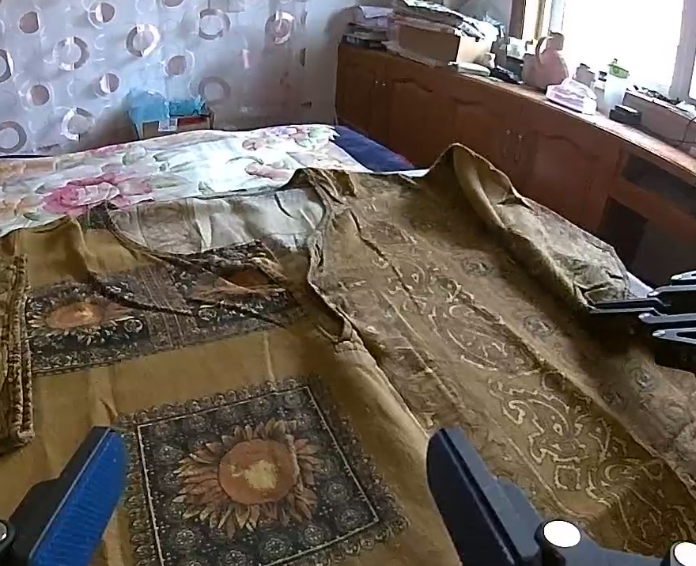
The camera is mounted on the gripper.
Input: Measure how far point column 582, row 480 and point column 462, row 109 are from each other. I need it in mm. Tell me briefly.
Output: 1664 millimetres or so.
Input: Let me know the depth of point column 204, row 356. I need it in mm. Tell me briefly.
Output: Roughly 236 millimetres.
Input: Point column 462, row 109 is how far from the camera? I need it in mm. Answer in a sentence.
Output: That's 1667 millimetres.
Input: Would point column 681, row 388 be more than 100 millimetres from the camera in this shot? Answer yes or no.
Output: Yes.
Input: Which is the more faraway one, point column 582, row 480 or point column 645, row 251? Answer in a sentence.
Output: Point column 645, row 251 is further away.
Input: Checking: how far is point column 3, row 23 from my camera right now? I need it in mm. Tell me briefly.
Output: 1308 millimetres, roughly.
